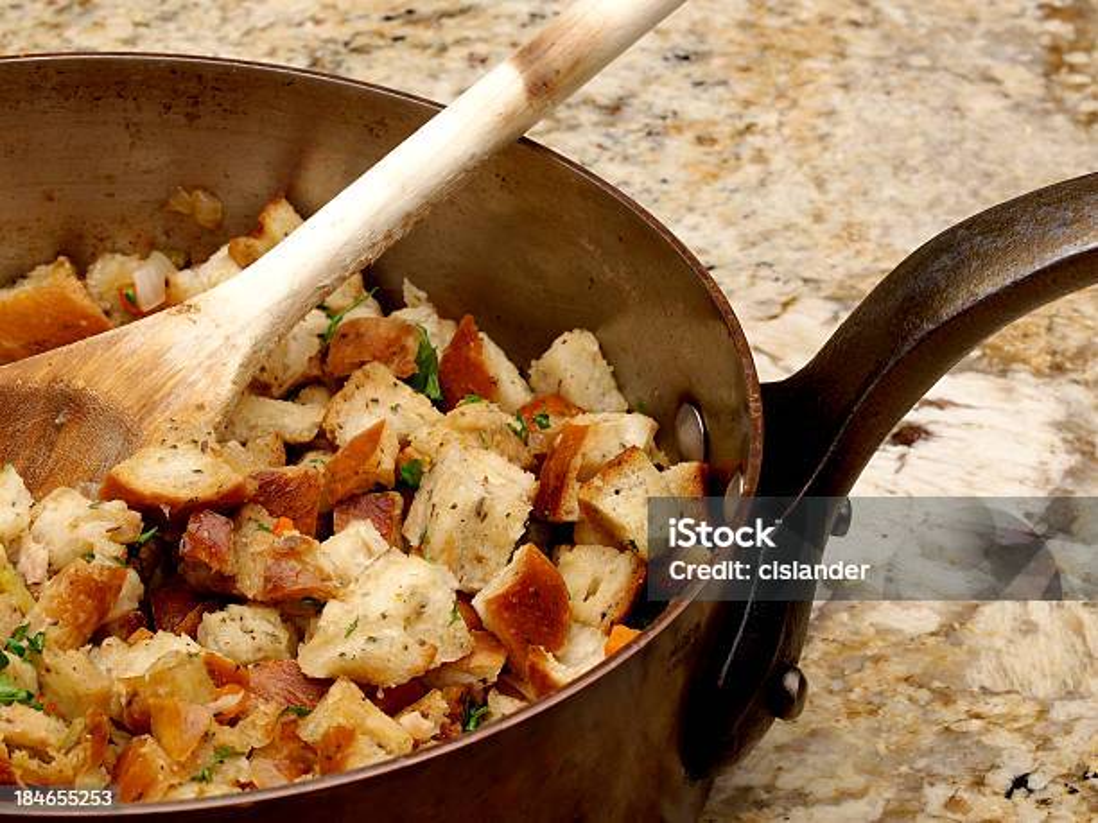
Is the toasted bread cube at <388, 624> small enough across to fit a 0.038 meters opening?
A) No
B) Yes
B
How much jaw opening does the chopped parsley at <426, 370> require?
0.006 meters
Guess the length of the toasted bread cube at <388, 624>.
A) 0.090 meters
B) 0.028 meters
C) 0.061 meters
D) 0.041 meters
B
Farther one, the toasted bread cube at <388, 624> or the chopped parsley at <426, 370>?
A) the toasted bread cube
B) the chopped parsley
B
